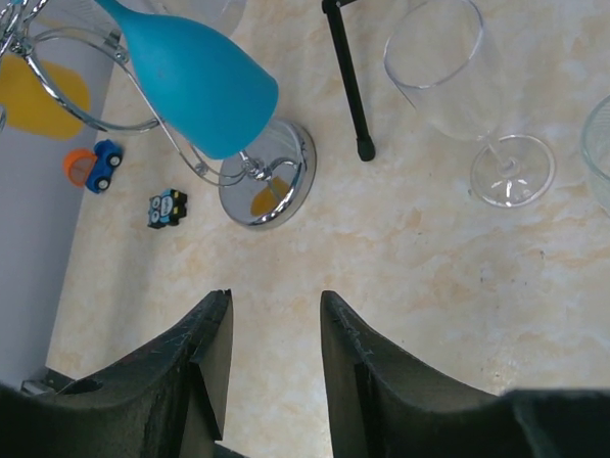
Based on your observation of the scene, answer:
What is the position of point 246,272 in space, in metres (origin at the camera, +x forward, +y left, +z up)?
(0.555, 0.074, -0.055)

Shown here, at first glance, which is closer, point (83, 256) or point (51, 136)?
point (51, 136)

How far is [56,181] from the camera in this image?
860mm

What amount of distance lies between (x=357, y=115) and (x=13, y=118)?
334mm

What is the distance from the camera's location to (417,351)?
413 mm

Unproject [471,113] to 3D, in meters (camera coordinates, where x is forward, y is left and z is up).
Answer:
(0.263, -0.097, 0.067)

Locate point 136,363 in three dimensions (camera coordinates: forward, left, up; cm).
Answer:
(8.3, 3.2, -2.6)

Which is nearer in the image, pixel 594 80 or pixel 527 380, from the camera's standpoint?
pixel 527 380

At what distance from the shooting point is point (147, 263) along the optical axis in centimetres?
67.8

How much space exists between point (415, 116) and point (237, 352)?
34.0 centimetres

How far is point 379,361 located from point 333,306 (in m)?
0.039

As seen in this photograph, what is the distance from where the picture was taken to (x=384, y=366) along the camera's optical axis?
3.29 inches

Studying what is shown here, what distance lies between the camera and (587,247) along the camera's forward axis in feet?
1.174

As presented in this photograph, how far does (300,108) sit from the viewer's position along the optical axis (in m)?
0.569

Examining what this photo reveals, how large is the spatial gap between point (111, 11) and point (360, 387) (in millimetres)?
301

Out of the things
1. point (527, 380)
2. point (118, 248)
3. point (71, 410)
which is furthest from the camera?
point (118, 248)

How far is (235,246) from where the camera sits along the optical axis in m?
0.577

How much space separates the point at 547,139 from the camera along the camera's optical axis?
0.394m

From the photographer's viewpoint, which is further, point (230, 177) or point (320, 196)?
point (230, 177)

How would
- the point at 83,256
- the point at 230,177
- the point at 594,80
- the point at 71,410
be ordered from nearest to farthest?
the point at 71,410, the point at 594,80, the point at 230,177, the point at 83,256

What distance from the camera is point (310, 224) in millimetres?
518

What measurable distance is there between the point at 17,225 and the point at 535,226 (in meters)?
0.847

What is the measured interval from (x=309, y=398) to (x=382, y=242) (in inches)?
7.13
